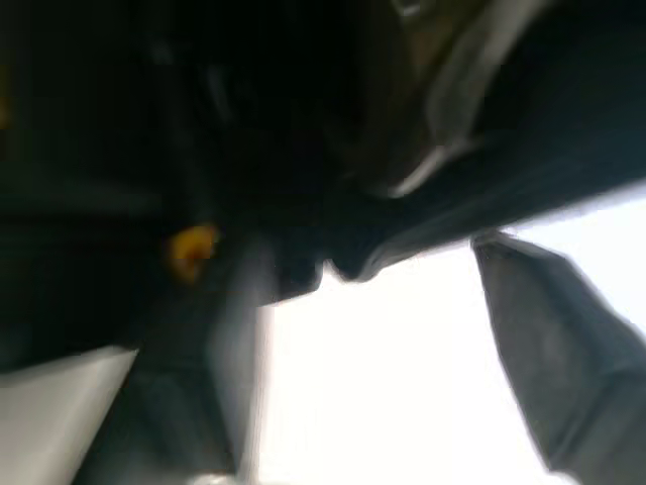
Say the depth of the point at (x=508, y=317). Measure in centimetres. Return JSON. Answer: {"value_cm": 8.3}
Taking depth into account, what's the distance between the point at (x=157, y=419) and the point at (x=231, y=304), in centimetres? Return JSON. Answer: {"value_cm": 2.0}
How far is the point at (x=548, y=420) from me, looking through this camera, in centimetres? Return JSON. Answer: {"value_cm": 7.0}
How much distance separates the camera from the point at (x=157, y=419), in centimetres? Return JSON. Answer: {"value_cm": 5.8}
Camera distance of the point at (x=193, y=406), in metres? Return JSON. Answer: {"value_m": 0.058}
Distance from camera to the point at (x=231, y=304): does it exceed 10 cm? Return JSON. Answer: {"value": false}
